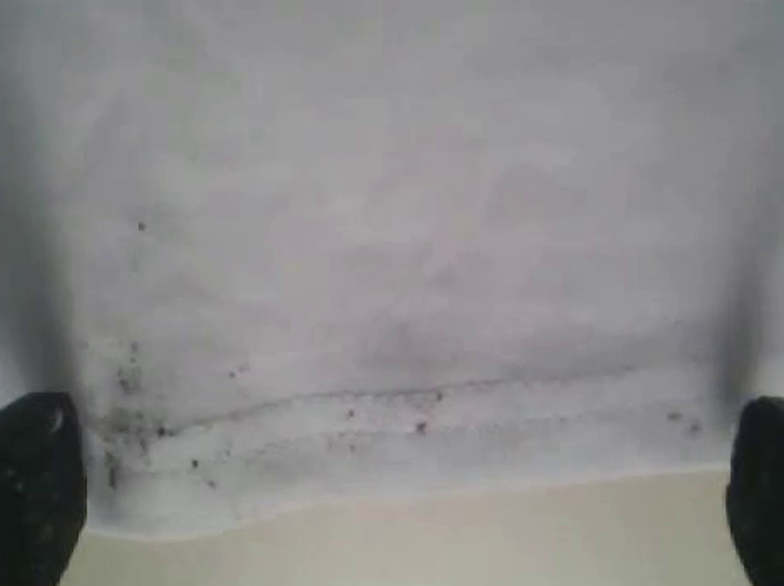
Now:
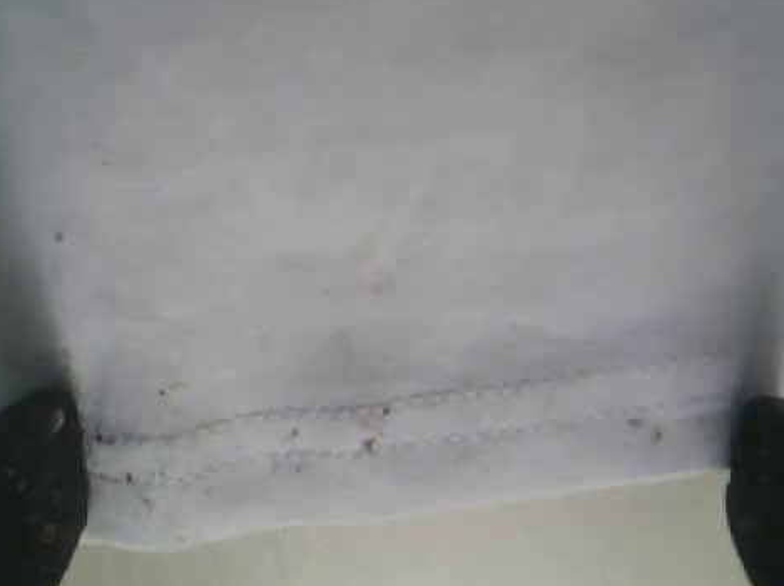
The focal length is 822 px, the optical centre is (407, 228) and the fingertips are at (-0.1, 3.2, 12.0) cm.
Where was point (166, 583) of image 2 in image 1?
[215, 556]
